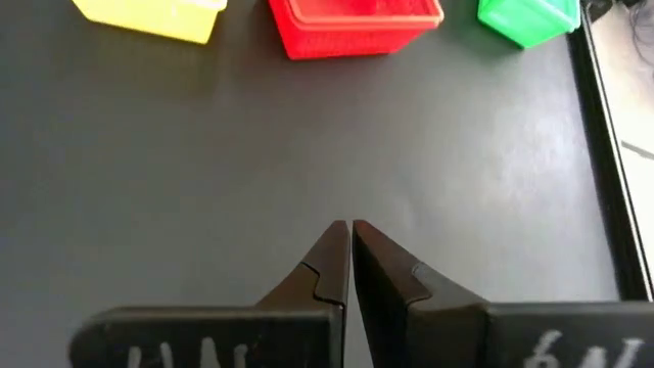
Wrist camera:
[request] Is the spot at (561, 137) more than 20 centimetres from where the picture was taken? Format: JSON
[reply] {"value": true}
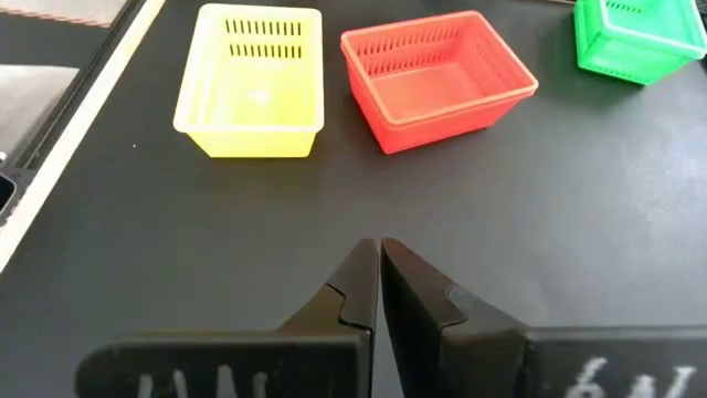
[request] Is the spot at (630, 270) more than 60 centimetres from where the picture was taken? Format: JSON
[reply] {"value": false}
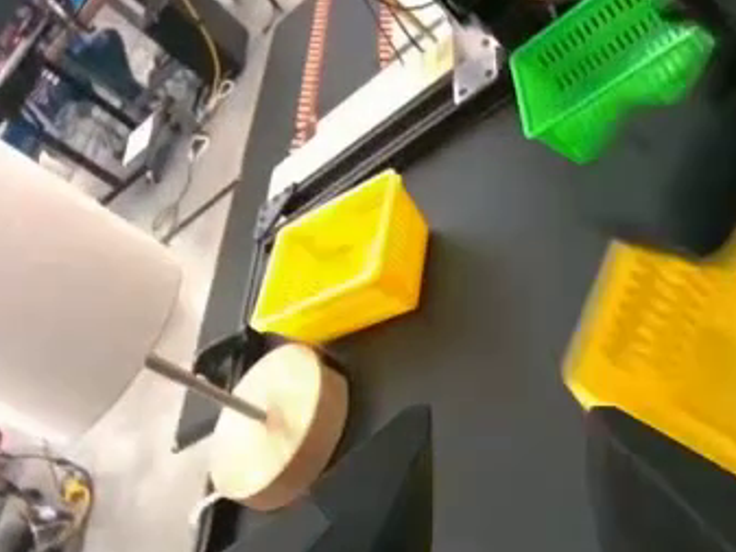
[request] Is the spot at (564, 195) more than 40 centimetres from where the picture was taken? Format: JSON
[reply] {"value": true}
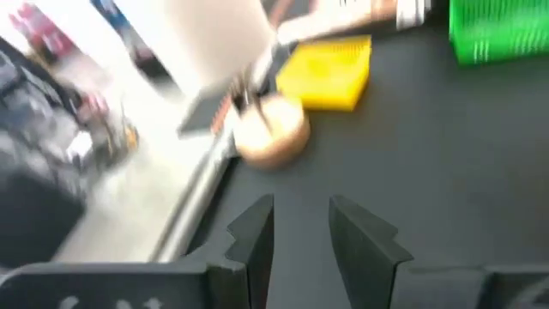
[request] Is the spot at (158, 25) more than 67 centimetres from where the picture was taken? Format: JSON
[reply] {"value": false}
